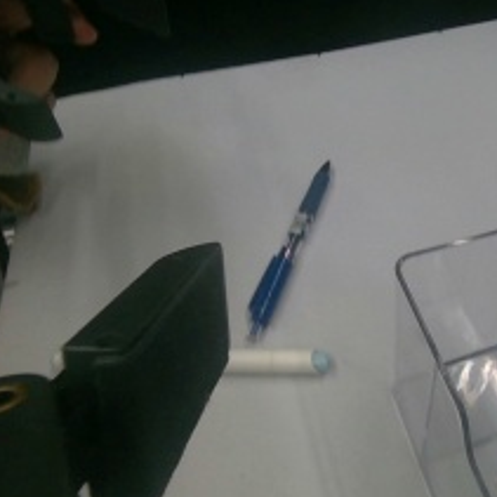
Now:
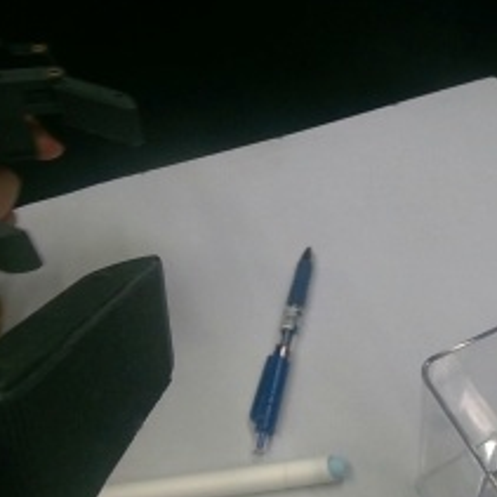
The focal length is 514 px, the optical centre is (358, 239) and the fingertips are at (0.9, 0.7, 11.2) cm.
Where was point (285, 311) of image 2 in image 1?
[296, 217]
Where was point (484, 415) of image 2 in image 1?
[458, 321]
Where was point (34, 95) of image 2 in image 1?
out of view
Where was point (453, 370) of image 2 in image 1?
[428, 272]
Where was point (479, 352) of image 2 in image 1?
[458, 258]
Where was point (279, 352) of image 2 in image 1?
[283, 253]
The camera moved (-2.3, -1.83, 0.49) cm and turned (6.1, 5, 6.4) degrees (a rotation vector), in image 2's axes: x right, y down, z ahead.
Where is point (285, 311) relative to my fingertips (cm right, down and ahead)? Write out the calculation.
Match in image 1: (296, 217)
Lens distortion: small
Corrected for the turn = (296, 217) rotated by (-6.1, -5, -6.4) degrees = (251, 281)
Shift in x = 251 - 285 = -34 px
Pixels from centre = 251 - 358 = -107 px
Depth = (focal length * move right - pixels from centre * move ahead) / shift = (514 * (-2.3) - (-107) * 0.49) / (-34) = (-1182.2 - (-52.43)) / (-34) = -1129.77 / (-34) = 33.2 cm
Right of the camera = (x - centre x) * depth / focal length = (285 - 358) * 33.2 / 514 = -4.7 cm
Down from the camera = (y - centre y) * depth / focal length = (311 - 239) * 33.2 / 514 = 4.7 cm
From the fingertips = (right, down, depth) - fingertips = (-4.7, 4.7, 33.2) - (0.9, 0.7, 11.2) = (-5.6, 4.0, 22.0) cm
Is that point where the fingertips would close? no
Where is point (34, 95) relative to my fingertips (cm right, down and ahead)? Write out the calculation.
Match in image 1: out of view, so can't triangulate
Estimated depth: about 24.8 cm
Right of the camera: about -15.8 cm
Down from the camera: about -7.0 cm
From the fingertips = (right, down, depth) - fingertips = (-15.8, -7.0, 24.8) - (0.9, 0.7, 11.2) = (-16.7, -7.7, 13.6) cm
Is that point where the fingertips would close? no
